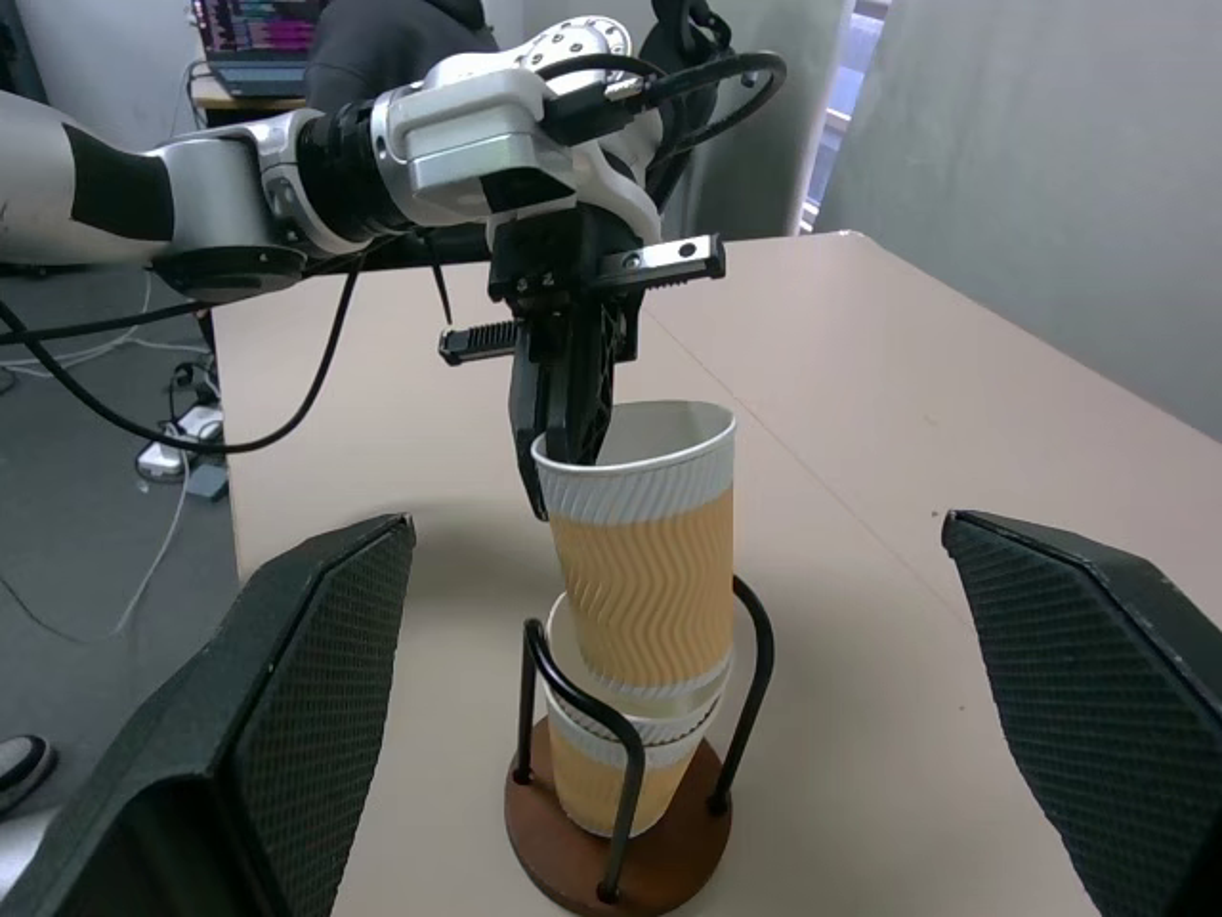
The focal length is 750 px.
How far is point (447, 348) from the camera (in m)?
0.34
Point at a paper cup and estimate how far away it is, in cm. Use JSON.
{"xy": [642, 520], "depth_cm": 22.1}
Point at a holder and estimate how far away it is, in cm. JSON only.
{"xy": [728, 772], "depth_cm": 30.5}
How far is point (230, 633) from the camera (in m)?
0.07
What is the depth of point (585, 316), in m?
0.27
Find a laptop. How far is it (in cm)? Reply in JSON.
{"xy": [239, 27], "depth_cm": 151.5}
